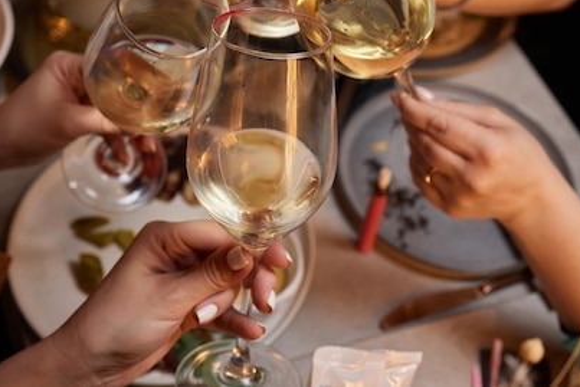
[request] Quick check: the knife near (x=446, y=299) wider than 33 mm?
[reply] no
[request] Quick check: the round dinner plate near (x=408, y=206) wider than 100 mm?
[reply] yes
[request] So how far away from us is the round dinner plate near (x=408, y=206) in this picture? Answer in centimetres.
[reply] about 143.8 cm
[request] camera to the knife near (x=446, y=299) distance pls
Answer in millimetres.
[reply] about 1343 mm
